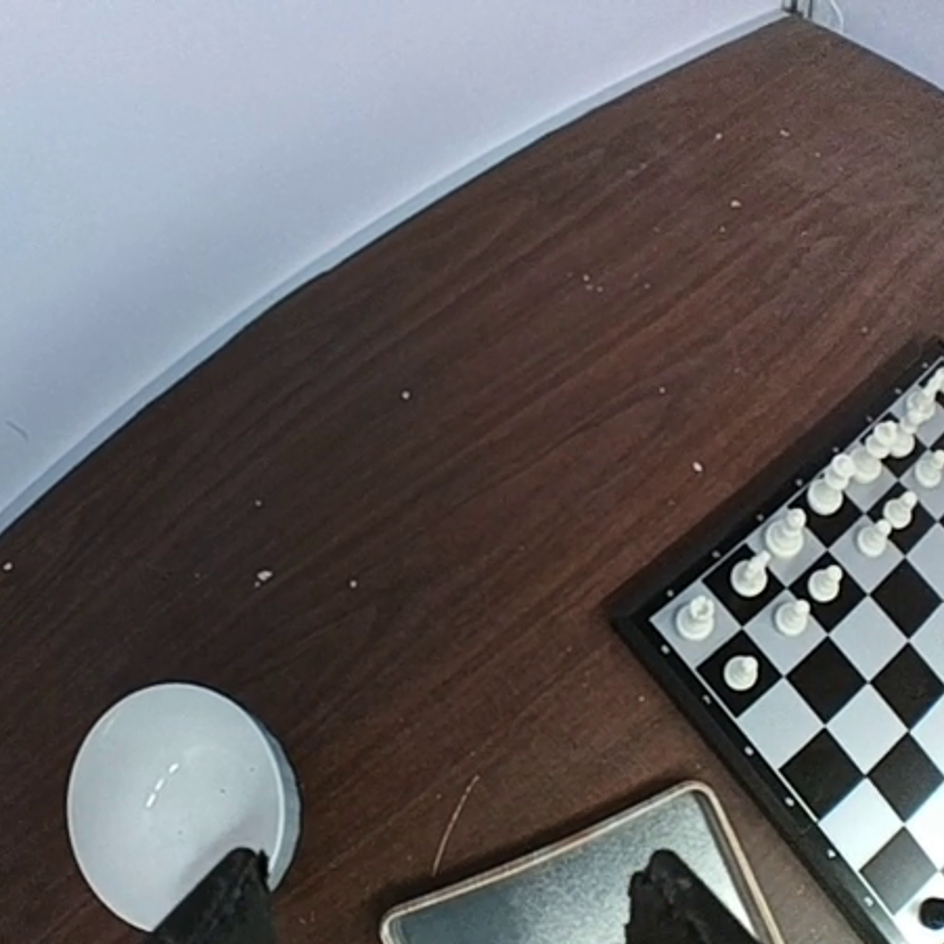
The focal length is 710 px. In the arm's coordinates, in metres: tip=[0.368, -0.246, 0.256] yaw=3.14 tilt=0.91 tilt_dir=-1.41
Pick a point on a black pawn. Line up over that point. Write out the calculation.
Black pawn: pixel (938, 915)
Going straight down, the gripper lands at: (550, 861)
Gap right in the image ≈ 0.185 m
Gap up in the image ≈ -0.049 m
Image right, in the arm's axes = (cos(yaw), sin(yaw)) = (cos(3.14), sin(3.14)) = (-1.000, 0.002)
Image up, in the arm's axes = (-sin(yaw), cos(yaw)) = (-0.002, -1.000)
Move = gap right × image right + gap up × image up = 0.185 × (-1.000, 0.002) + (-0.049) × (-0.002, -1.000) = (-0.185, 0.049) m
Goal = tip + move = (0.368, -0.246) + (-0.185, 0.049) = (0.183, -0.197) m
Distance to move = √((-0.185)² + 0.049²) = 0.191 m
Already lined up (within 0.02 m)? 0.191 ≥ 0.02, so no
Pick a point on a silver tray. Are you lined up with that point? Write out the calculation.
Silver tray: pixel (530, 932)
Going straight down, the gripper lands at: (550, 861)
Gap right in the image ≈ -0.010 m
Gap up in the image ≈ -0.035 m
Image right, in the arm's axes = (cos(yaw), sin(yaw)) = (cos(3.14), sin(3.14)) = (-1.000, 0.002)
Image up, in the arm's axes = (-sin(yaw), cos(yaw)) = (-0.002, -1.000)
Move = gap right × image right + gap up × image up = -0.010 × (-1.000, 0.002) + (-0.035) × (-0.002, -1.000) = (0.010, 0.035) m
Goal = tip + move = (0.368, -0.246) + (0.010, 0.035) = (0.378, -0.211) m
Distance to move = √(0.010² + 0.035²) = 0.036 m
Lined up (within 0.02 m)? 0.036 ≥ 0.02, so no
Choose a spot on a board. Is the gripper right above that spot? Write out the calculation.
Board: pixel (924, 716)
Going straight down, the gripper lands at: (550, 861)
Gap right in the image ≈ 0.188 m
Gap up in the image ≈ 0.048 m
Image right, in the arm's axes = (cos(yaw), sin(yaw)) = (cos(3.14), sin(3.14)) = (-1.000, 0.002)
Image up, in the arm's axes = (-sin(yaw), cos(yaw)) = (-0.002, -1.000)
Move = gap right × image right + gap up × image up = 0.188 × (-1.000, 0.002) + 0.048 × (-0.002, -1.000) = (-0.188, -0.048) m
Goal = tip + move = (0.368, -0.246) + (-0.188, -0.048) = (0.180, -0.294) m
Distance to move = √((-0.188)² + (-0.048)²) = 0.194 m
Lined up (within 0.02 m)? 0.194 ≥ 0.02, so no
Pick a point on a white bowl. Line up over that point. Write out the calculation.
White bowl: pixel (181, 783)
Going straight down, the gripper lands at: (550, 861)
Gap right in the image ≈ -0.183 m
Gap up in the image ≈ 0.032 m
Image right, in the arm's axes = (cos(yaw), sin(yaw)) = (cos(3.14), sin(3.14)) = (-1.000, 0.002)
Image up, in the arm's axes = (-sin(yaw), cos(yaw)) = (-0.002, -1.000)
Move = gap right × image right + gap up × image up = -0.183 × (-1.000, 0.002) + 0.032 × (-0.002, -1.000) = (0.183, -0.032) m
Goal = tip + move = (0.368, -0.246) + (0.183, -0.032) = (0.551, -0.278) m
Distance to move = √(0.183² + (-0.032)²) = 0.186 m
Already lined up (within 0.02 m)? 0.186 ≥ 0.02, so no
